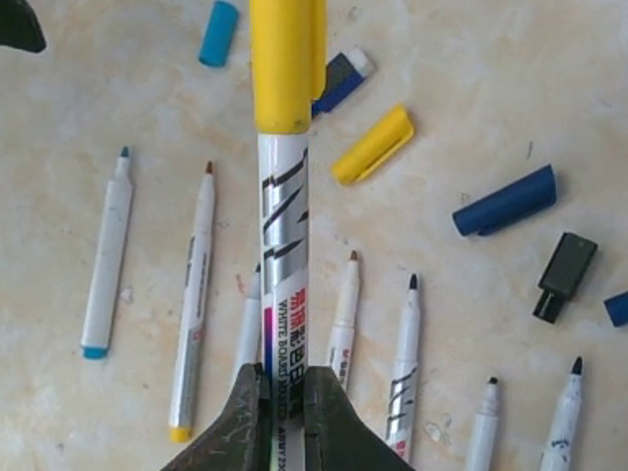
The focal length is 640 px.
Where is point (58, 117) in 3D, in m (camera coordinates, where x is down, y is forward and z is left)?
(-0.067, 0.373, 0.146)

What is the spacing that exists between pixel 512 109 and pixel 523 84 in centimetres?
1.1

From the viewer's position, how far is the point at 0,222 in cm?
37.9

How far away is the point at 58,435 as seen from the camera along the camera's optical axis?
1.100 ft

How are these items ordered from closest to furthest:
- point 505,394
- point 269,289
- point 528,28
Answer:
point 269,289 → point 505,394 → point 528,28

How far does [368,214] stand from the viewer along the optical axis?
11.21 inches

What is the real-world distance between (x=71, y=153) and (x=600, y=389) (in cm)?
29.4

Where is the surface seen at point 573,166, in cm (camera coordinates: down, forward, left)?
(-2.7, 25.3, -10.1)

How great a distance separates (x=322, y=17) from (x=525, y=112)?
0.541ft

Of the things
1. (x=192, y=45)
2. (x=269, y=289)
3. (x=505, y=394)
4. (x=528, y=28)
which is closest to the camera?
(x=269, y=289)

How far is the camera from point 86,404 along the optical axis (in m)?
0.331

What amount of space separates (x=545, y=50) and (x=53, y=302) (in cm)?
27.6

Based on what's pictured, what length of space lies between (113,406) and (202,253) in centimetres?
9.4

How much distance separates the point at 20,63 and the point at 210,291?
200 mm

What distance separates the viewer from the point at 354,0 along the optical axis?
1.005 feet

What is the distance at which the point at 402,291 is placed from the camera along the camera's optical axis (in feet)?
0.893

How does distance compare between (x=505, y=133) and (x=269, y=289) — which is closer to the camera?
(x=269, y=289)

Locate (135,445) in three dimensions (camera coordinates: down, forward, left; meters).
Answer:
(0.105, 0.314, 0.090)

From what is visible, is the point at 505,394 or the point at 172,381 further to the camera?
the point at 172,381

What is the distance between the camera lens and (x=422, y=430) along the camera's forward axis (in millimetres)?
258

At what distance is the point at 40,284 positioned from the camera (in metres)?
0.358

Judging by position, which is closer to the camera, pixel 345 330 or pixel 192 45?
pixel 345 330

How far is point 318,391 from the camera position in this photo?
12.3cm
